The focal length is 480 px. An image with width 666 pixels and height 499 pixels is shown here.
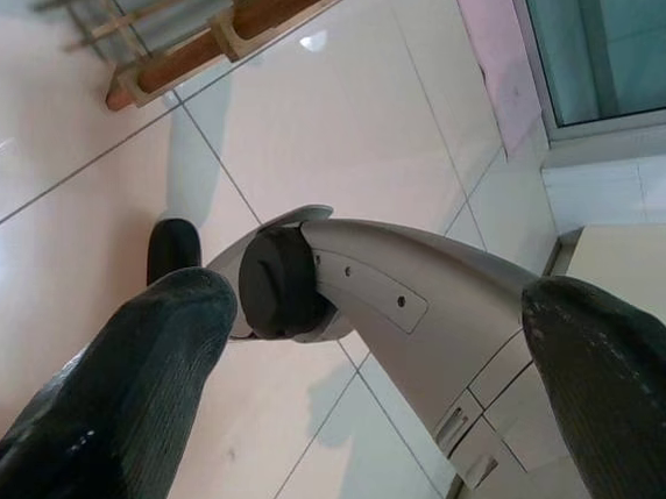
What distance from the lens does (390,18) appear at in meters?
0.968

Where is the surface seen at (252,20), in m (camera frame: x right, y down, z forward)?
(-0.068, -0.189, 0.389)

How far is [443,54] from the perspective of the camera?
1.106m

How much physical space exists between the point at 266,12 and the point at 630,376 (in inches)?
15.28

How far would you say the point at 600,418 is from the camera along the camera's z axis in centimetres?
7.4

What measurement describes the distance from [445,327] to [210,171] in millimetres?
562

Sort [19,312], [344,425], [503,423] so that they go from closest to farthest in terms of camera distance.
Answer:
[503,423] < [19,312] < [344,425]

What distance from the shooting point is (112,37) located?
0.589m

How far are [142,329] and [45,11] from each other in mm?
629

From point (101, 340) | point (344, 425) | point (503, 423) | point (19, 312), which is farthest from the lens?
point (344, 425)

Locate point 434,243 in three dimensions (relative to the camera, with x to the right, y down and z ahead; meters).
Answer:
(0.052, -0.003, 0.242)

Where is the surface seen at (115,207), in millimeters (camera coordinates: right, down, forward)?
(-282, -54, 608)

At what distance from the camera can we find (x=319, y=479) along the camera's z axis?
872mm

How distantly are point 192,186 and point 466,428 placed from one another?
57.5 cm

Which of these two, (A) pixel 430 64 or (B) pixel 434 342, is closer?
(B) pixel 434 342

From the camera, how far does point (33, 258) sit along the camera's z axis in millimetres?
549

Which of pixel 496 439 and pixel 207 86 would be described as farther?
pixel 207 86

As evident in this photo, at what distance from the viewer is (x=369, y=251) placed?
0.268m

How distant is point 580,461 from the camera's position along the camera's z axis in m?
0.081

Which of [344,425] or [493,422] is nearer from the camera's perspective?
[493,422]

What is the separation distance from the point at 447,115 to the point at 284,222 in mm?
898

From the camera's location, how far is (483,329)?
7.48 inches

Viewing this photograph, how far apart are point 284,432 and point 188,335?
0.791 meters
